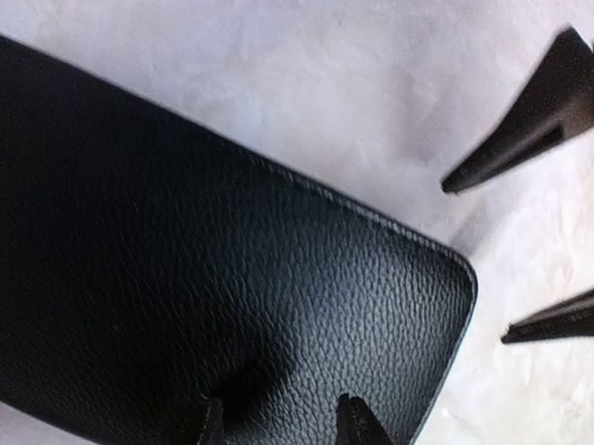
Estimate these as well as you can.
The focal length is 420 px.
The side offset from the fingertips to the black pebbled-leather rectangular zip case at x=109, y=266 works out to 5.0 cm left.
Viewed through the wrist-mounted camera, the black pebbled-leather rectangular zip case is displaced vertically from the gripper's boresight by 2.0 cm up.
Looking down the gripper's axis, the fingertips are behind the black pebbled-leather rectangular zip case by 3.5 cm.
